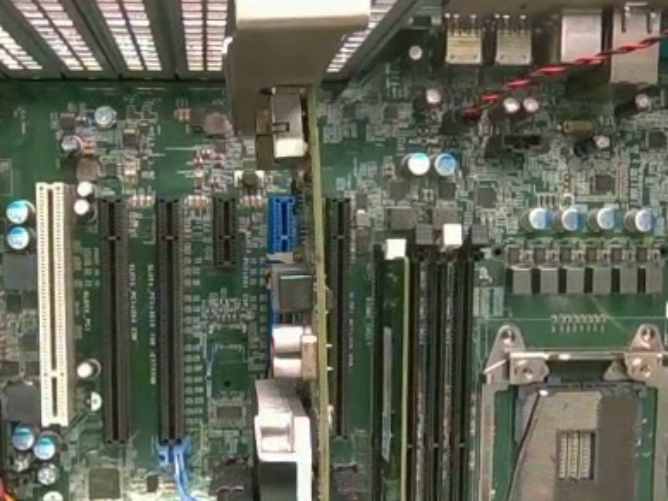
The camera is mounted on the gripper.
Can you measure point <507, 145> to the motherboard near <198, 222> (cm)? 11.4 centimeters
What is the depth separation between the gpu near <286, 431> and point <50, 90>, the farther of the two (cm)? 9.7 centimeters
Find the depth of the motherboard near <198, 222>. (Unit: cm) 24.7 centimeters
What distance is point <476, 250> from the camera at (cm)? 25.0 centimeters
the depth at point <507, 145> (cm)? 25.4 centimeters
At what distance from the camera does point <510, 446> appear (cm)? 26.8 centimeters
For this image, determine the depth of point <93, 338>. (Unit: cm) 24.0 centimeters
